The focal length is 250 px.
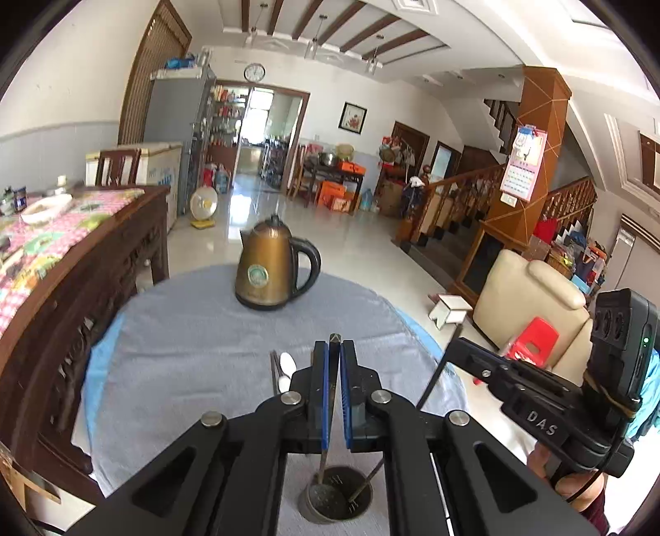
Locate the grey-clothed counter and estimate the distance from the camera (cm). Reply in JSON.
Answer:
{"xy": [185, 338], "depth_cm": 48.3}

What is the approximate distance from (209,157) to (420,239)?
3.722 metres

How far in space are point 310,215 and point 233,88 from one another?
9.235ft

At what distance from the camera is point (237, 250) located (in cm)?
219.9

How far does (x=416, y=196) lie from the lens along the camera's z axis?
10.183 feet

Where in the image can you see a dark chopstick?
(333,372)

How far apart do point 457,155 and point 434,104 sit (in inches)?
55.18

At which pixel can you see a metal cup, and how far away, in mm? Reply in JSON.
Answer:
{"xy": [335, 501], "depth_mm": 236}

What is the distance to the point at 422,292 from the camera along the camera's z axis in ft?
7.982

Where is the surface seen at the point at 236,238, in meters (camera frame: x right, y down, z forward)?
(-0.948, -0.461, 2.436)

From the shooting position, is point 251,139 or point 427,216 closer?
point 427,216

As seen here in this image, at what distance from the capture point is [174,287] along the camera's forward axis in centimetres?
61.1

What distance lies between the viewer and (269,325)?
1.967 ft

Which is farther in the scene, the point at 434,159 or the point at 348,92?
the point at 434,159

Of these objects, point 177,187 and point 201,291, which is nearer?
point 201,291

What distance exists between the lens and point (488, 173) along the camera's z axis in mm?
3053

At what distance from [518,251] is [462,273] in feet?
2.135

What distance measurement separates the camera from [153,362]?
39.8cm

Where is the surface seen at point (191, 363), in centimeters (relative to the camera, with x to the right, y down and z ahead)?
(-27.6, 16.0, 43.5)

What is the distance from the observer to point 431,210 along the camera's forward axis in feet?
10.387

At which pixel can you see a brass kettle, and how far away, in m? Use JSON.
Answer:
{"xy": [267, 268], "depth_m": 0.593}
